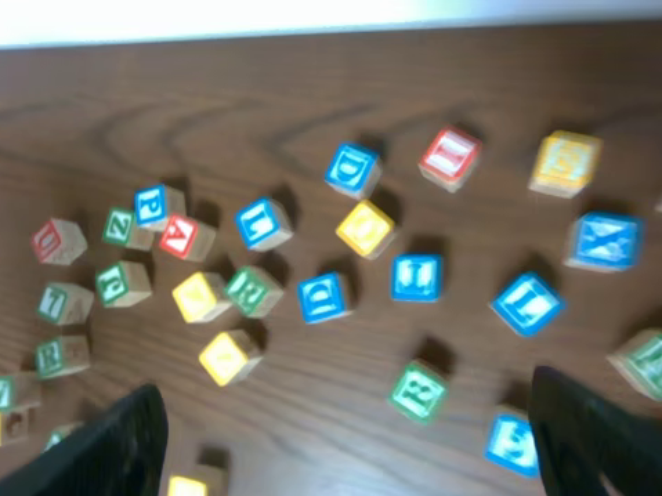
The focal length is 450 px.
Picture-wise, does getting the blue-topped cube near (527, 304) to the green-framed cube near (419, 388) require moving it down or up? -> down
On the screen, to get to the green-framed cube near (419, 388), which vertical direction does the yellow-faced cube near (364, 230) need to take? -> down
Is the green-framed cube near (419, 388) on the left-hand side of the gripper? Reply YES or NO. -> NO
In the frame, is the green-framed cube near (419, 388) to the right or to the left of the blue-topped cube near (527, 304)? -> left
